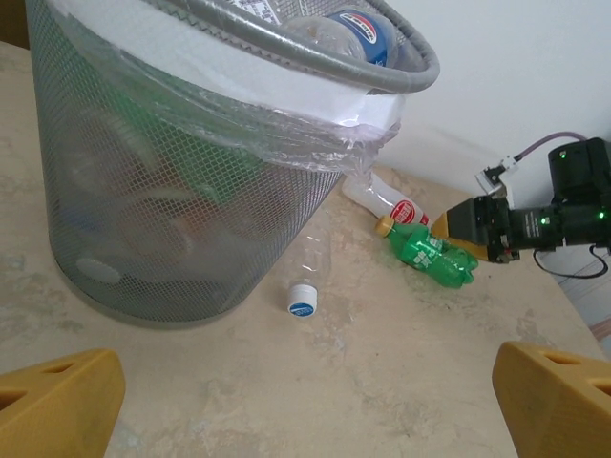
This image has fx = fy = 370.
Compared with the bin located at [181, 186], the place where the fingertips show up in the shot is lower.
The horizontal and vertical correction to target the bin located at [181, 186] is 0.068m left and 0.001m up.
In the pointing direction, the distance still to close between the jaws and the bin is 0.126m.
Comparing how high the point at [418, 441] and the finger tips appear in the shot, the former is lower.
